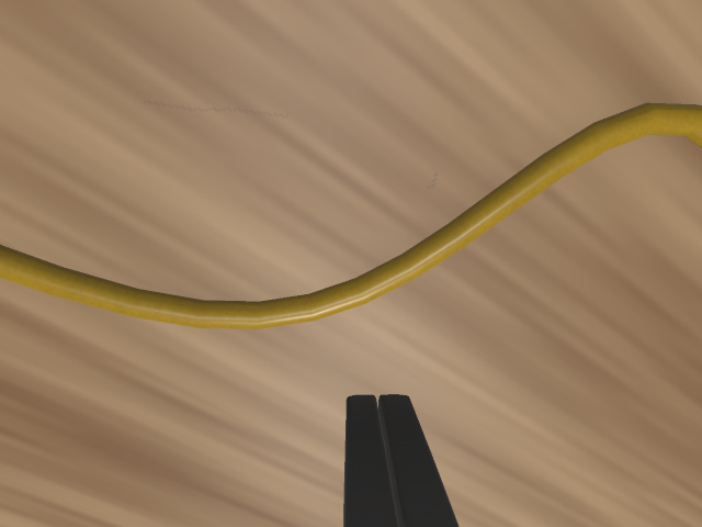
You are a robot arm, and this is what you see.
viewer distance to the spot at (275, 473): 108 millimetres
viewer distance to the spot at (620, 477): 118 millimetres
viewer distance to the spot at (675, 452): 116 millimetres
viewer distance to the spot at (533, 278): 92 millimetres
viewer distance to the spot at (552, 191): 85 millimetres
